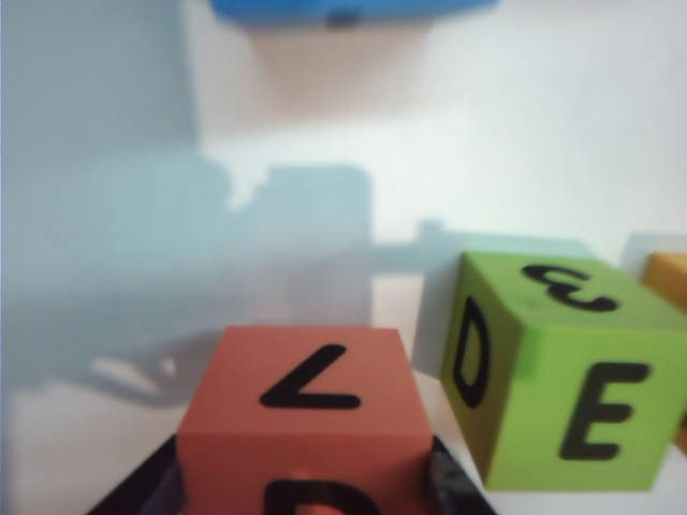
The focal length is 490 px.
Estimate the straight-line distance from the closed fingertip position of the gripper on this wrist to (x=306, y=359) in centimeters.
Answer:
2.6

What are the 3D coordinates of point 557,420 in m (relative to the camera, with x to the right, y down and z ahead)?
(0.052, 0.041, 0.125)

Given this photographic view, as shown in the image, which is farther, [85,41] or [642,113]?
[642,113]

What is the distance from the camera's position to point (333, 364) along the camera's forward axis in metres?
0.115

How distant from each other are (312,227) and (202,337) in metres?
0.054

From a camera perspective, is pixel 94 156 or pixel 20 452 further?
pixel 20 452

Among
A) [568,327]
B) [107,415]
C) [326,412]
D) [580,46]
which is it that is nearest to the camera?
[326,412]

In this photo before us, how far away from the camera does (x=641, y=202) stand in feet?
0.519

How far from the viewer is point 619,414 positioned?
0.127m

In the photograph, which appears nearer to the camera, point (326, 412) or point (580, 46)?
point (326, 412)

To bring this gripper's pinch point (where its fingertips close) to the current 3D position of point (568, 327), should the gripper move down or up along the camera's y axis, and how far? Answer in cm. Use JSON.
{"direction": "up", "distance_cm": 2.2}

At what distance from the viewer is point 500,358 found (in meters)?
0.127

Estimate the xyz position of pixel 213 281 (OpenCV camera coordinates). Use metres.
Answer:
(-0.045, 0.007, 0.156)

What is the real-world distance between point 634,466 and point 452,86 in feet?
0.385

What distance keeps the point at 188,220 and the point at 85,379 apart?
69mm

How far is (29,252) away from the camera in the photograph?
0.147 m

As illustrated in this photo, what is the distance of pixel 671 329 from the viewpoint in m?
0.119

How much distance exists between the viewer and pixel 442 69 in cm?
13.7

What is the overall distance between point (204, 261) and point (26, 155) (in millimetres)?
56

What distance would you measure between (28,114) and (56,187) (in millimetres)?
21

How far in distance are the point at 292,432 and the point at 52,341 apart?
0.369 feet

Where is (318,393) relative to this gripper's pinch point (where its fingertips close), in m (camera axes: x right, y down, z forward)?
(0.002, -0.010, 0.007)

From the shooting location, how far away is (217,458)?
88 millimetres

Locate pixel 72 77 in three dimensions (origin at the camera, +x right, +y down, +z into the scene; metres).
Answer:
(-0.074, -0.048, 0.130)

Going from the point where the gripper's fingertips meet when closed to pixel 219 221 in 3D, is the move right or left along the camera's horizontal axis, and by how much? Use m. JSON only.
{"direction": "left", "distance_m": 0.031}

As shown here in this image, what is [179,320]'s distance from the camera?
160 millimetres

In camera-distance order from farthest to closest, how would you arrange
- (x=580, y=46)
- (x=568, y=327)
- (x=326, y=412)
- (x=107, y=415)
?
1. (x=107, y=415)
2. (x=580, y=46)
3. (x=568, y=327)
4. (x=326, y=412)
